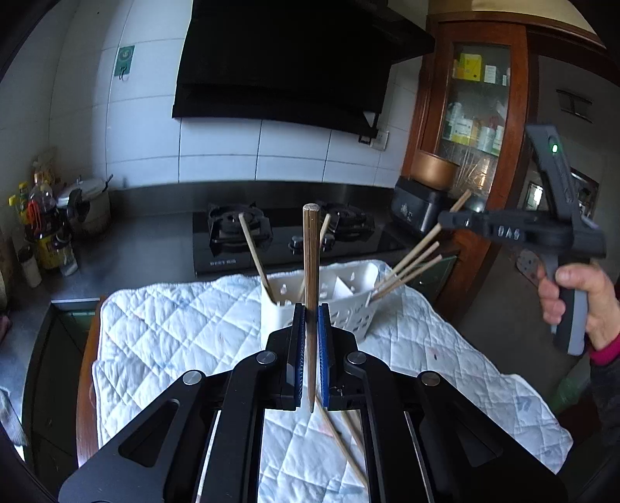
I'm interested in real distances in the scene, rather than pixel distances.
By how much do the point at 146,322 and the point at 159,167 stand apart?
26.71 inches

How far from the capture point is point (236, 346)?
0.367 meters

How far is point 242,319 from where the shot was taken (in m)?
0.423

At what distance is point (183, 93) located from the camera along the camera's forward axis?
616 mm

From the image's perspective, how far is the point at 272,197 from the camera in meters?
1.024

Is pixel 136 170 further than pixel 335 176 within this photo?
No

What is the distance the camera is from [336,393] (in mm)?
69

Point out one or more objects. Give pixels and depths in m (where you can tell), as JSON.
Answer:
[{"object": "white quilted cloth", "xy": [174, 328], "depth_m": 0.365}, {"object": "dark wooden chopstick", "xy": [310, 270], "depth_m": 0.112}, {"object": "pale chopstick", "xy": [426, 240]}, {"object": "white perforated utensil caddy", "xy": [341, 298]}, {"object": "wooden cabinet", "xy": [465, 116], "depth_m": 0.921}]

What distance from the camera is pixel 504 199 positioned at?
0.792 meters

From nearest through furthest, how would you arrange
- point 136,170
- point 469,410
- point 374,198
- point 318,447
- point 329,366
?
1. point 469,410
2. point 329,366
3. point 318,447
4. point 136,170
5. point 374,198

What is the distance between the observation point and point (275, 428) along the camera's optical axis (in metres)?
0.253

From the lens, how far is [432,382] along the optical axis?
64 millimetres

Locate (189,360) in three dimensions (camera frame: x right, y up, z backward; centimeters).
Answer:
(-19.9, -17.7, -31.9)

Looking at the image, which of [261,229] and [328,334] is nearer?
[328,334]

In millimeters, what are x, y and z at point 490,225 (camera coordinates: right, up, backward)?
(140, 20, -150)

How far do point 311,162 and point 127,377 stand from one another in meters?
1.040

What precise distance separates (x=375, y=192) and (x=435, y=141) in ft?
1.530

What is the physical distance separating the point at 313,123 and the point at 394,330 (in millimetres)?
828
